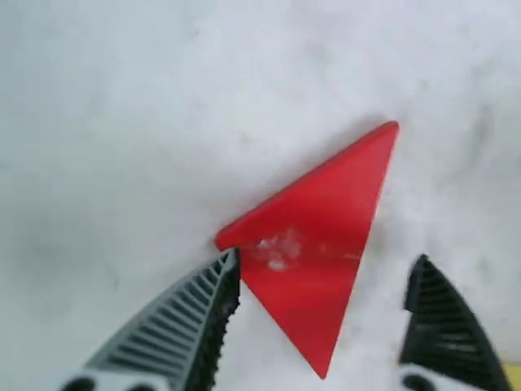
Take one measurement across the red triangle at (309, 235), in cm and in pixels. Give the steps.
Physical size ≈ 4.0 cm
Edges: (244, 216), (362, 251)
Apparent size = √((362 − 244)² + (251 − 216)²) = 123 px
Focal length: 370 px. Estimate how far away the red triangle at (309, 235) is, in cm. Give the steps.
Distance = focal length × physical size / apparent size = 370 × 4.0 / 123 = 12.0 cm
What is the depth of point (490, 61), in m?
0.11
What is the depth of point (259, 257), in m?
0.12
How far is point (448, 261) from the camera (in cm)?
13.0
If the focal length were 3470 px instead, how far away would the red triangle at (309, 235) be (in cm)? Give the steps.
Distance = focal length × physical size / apparent size = 3470 × 4.0 / 123 = 112.8 cm
